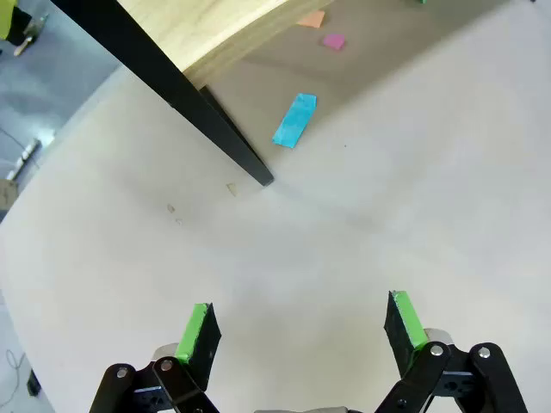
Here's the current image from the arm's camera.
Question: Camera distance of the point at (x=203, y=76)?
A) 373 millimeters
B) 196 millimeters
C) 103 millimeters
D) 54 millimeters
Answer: C

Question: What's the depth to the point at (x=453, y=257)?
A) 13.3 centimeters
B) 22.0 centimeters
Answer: B

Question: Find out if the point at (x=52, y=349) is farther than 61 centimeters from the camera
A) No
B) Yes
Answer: A

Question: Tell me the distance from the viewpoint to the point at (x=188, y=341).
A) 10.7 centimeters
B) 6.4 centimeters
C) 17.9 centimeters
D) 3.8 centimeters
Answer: A

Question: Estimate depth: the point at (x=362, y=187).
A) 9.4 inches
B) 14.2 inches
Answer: A

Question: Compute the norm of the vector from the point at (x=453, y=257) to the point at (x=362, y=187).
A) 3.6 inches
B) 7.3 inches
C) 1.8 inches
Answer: A

